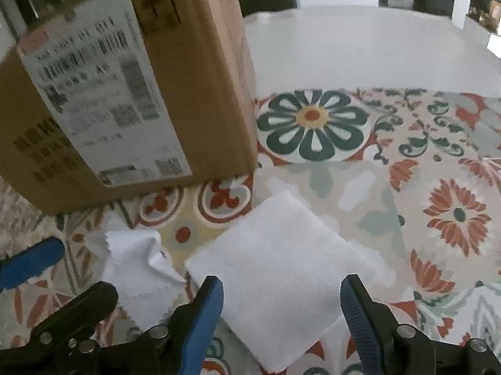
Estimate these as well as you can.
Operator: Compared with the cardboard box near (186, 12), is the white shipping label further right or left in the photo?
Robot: Left
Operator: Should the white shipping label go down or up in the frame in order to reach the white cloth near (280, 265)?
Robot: Down
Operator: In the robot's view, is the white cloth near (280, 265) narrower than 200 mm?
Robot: Yep
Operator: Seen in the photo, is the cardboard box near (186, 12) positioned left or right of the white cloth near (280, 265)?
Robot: Left
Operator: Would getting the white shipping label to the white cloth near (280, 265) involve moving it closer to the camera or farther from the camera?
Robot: Farther
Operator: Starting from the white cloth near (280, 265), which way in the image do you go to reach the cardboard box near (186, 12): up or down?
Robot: Up
